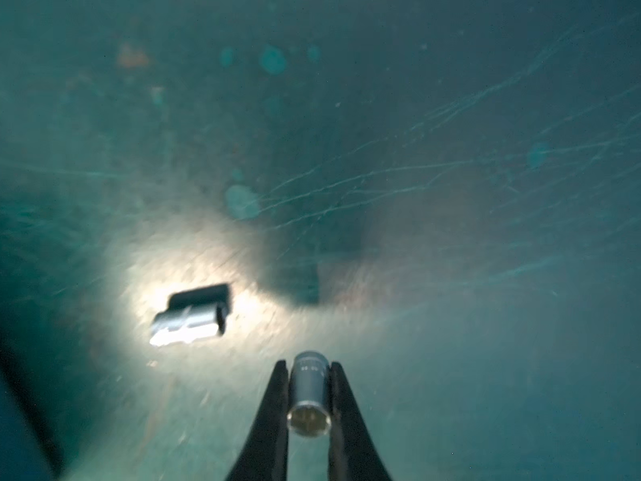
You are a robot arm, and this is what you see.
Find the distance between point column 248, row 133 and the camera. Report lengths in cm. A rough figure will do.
About 9 centimeters
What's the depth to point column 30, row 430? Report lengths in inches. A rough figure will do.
About 5 inches
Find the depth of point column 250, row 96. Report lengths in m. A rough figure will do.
About 0.09 meters
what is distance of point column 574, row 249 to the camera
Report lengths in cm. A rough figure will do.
About 12 centimeters
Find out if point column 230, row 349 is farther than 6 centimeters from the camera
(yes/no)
Yes
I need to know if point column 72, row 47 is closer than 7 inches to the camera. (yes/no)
Yes
